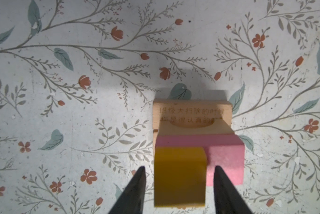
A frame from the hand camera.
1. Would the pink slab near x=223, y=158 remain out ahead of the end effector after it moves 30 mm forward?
No
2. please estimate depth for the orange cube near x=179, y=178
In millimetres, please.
Around 89 mm
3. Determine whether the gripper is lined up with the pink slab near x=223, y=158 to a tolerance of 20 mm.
No
